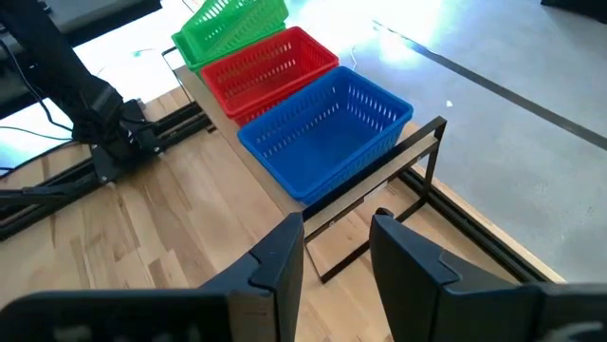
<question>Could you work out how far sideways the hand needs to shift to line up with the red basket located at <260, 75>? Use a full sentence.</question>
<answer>For the fingers to line up with the red basket located at <260, 75>, the hand should shift 9.5 cm left.</answer>
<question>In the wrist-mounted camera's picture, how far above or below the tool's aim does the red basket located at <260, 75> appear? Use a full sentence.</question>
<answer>In the tool frame, the up-or-down offset from the tool line to the red basket located at <260, 75> is 2.7 cm up.</answer>
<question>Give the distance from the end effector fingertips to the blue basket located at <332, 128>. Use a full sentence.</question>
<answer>Measured from the fingertips, the blue basket located at <332, 128> is 29.6 cm away.</answer>
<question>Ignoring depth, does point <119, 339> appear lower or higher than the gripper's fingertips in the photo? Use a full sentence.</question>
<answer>Point <119, 339> is lower in the photo.</answer>
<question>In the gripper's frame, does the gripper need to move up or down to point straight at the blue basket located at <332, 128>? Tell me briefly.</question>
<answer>The gripper should go down.</answer>
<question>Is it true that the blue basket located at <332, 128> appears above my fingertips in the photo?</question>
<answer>Yes.</answer>
